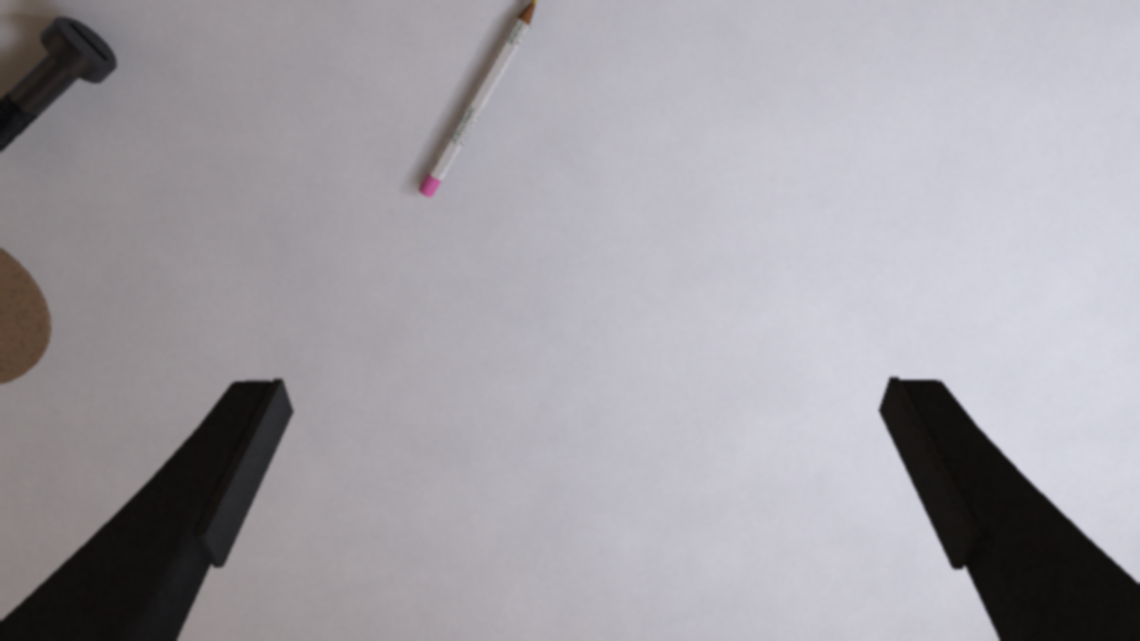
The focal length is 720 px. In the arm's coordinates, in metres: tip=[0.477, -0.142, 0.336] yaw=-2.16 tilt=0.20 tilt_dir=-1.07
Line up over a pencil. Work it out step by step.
Pencil: at (478, 100)
Going straight down, the gripper lands at: (527, 83)
Gap right in the image ≈ -0.026 m
Gap up in the image ≈ -0.006 m
Image right, in the arm's axes = (cos(yaw), sin(yaw)) = (cos(-2.16), sin(-2.16)) = (-0.556, -0.831)
Image up, in the arm's axes = (-sin(yaw), cos(yaw)) = (0.831, -0.556)
Move = gap right × image right + gap up × image up = -0.026 × (-0.556, -0.831) + (-0.006) × (0.831, -0.556) = (0.009, 0.025) m
Goal = tip + move = (0.477, -0.142) + (0.009, 0.025) = (0.486, -0.117) m
Distance to move = √(0.009² + 0.025²) = 0.027 m
Already lined up (within 0.02 m)? 0.027 ≥ 0.02, so no
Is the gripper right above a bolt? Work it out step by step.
Bolt: at (54, 73)
Going straight down, the gripper lands at: (527, 83)
Gap right in the image ≈ -0.224 m
Gap up in the image ≈ 0.014 m
Image right, in the arm's axes = (cos(yaw), sin(yaw)) = (cos(-2.16), sin(-2.16)) = (-0.556, -0.831)
Image up, in the arm's axes = (-sin(yaw), cos(yaw)) = (0.831, -0.556)
Move = gap right × image right + gap up × image up = -0.224 × (-0.556, -0.831) + 0.014 × (0.831, -0.556) = (0.136, 0.178) m
Goal = tip + move = (0.477, -0.142) + (0.136, 0.178) = (0.613, 0.036) m
Distance to move = √(0.136² + 0.178²) = 0.224 m
Lined up (within 0.02 m)? 0.224 ≥ 0.02, so no
